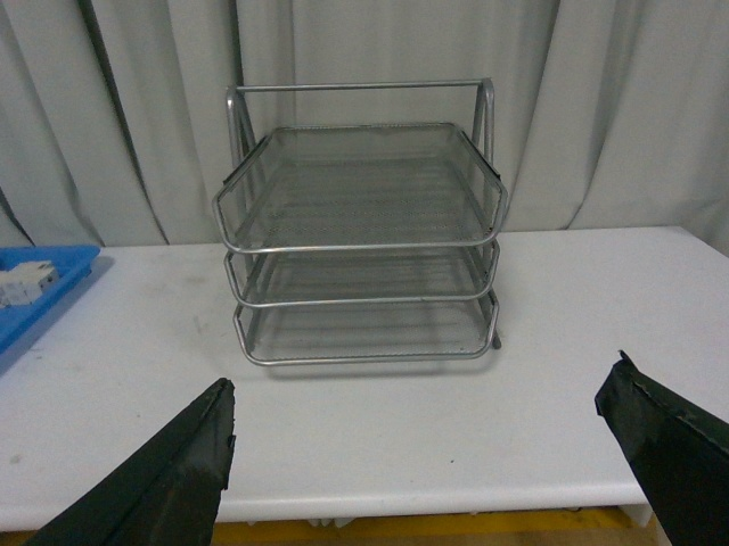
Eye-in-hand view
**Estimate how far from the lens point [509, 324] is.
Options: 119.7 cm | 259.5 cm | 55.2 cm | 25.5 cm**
55.2 cm

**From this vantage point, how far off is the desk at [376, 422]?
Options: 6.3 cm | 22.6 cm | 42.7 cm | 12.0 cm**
42.7 cm

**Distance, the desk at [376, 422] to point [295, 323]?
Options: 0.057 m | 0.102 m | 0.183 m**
0.183 m

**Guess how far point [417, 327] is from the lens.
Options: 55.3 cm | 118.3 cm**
55.3 cm

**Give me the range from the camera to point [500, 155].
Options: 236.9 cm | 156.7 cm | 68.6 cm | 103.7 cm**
68.6 cm

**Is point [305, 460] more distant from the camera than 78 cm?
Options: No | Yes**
No

